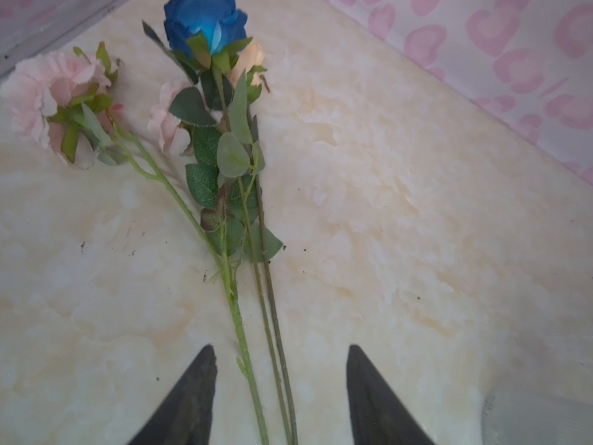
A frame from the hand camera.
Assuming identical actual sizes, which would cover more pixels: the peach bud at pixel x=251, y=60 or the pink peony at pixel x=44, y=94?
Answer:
The pink peony.
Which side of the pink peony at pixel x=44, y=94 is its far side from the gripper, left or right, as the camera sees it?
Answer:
Left.
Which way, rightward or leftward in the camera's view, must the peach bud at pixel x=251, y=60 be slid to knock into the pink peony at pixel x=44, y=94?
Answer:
Leftward.
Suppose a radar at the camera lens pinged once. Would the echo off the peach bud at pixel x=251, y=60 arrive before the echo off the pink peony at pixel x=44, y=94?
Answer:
No.
